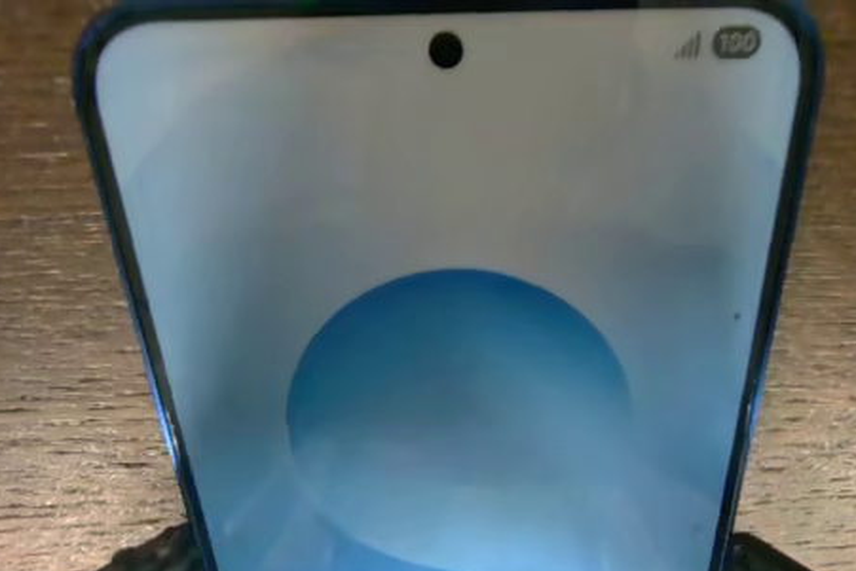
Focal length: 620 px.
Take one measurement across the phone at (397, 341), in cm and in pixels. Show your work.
Physical size ≈ 7.5 cm
Opposite edges: (143, 341), (767, 341)
Size in the image = 767 − 143 = 624 px
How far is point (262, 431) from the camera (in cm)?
7.7
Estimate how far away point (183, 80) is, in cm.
6.1
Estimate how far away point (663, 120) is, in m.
0.064
